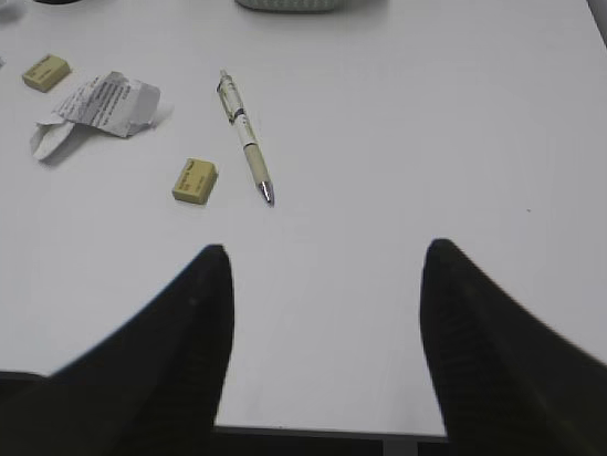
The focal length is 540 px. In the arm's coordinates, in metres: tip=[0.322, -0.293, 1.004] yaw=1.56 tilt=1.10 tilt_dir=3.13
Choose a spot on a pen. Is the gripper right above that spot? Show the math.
Pen: pixel (246, 134)
Where the gripper would land: below the image
Offset right in the image ≈ -0.060 m
Offset up in the image ≈ 0.236 m
Image right, in the arm's axes = (cos(yaw), sin(yaw)) = (cos(1.56), sin(1.56)) = (0.011, 1.000)
Image up, in the arm's axes = (-sin(yaw), cos(yaw)) = (-1.000, 0.011)
Move = offset right × image right + offset up × image up = -0.060 × (0.011, 1.000) + 0.236 × (-1.000, 0.011) = (-0.237, -0.057) m
Goal = tip + move = (0.322, -0.293) + (-0.237, -0.057) = (0.085, -0.350) m
Distance to move = √((-0.237)² + (-0.057)²) = 0.244 m
Lined up (within 0.02 m)? 0.244 ≥ 0.02, so no
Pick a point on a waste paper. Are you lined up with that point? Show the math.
Waste paper: pixel (96, 106)
Where the gripper would land: below the image
Offset right in the image ≈ -0.172 m
Offset up in the image ≈ 0.246 m
Image right, in the arm's axes = (cos(yaw), sin(yaw)) = (cos(1.56), sin(1.56)) = (0.011, 1.000)
Image up, in the arm's axes = (-sin(yaw), cos(yaw)) = (-1.000, 0.011)
Move = offset right × image right + offset up × image up = -0.172 × (0.011, 1.000) + 0.246 × (-1.000, 0.011) = (-0.248, -0.169) m
Goal = tip + move = (0.322, -0.293) + (-0.248, -0.169) = (0.074, -0.462) m
Distance to move = √((-0.248)² + (-0.169)²) = 0.300 m
Lined up (within 0.02 m)? 0.300 ≥ 0.02, so no
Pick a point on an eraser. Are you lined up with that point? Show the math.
Eraser: pixel (195, 178)
Where the gripper would land: below the image
Offset right in the image ≈ -0.093 m
Offset up in the image ≈ 0.190 m
Image right, in the arm's axes = (cos(yaw), sin(yaw)) = (cos(1.56), sin(1.56)) = (0.011, 1.000)
Image up, in the arm's axes = (-sin(yaw), cos(yaw)) = (-1.000, 0.011)
Move = offset right × image right + offset up × image up = -0.093 × (0.011, 1.000) + 0.190 × (-1.000, 0.011) = (-0.191, -0.091) m
Goal = tip + move = (0.322, -0.293) + (-0.191, -0.091) = (0.131, -0.384) m
Distance to move = √((-0.191)² + (-0.091)²) = 0.212 m
Lined up (within 0.02 m)? 0.212 ≥ 0.02, so no
